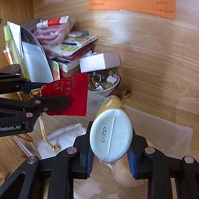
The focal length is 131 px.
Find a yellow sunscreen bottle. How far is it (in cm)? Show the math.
Location: (111, 133)
Edge pixels: (93, 122), (132, 138)
Size in pixels = √((132 - 93)² + (138 - 122)²) = 42 px
Real size ≈ 2.8 cm
Distance from the camera = focal length · real size / size in pixels = 131 · 2.8 / 42 = 8.7 cm
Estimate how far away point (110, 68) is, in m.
0.322
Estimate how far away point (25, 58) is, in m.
0.330
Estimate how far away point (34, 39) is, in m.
0.229
